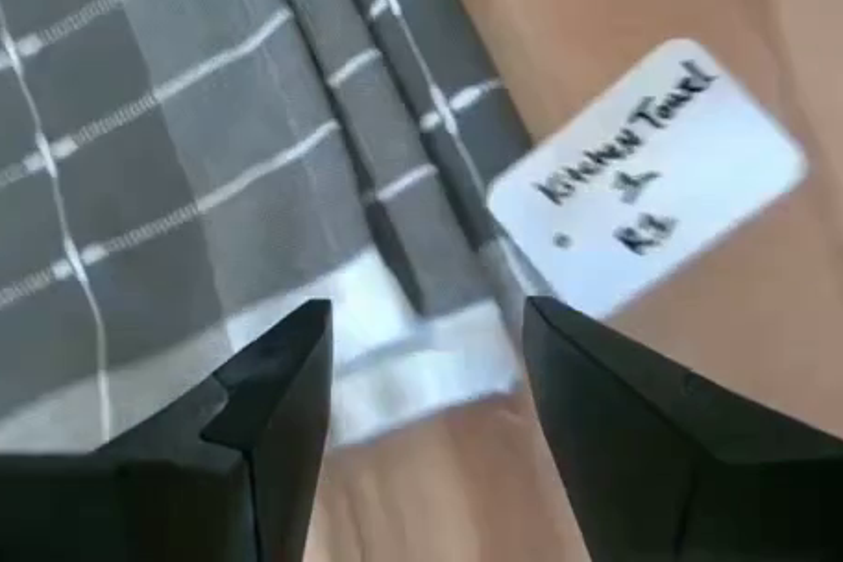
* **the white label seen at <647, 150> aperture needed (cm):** 4.0
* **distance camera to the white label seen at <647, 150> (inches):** 5.2
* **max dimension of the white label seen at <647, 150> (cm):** 6.0
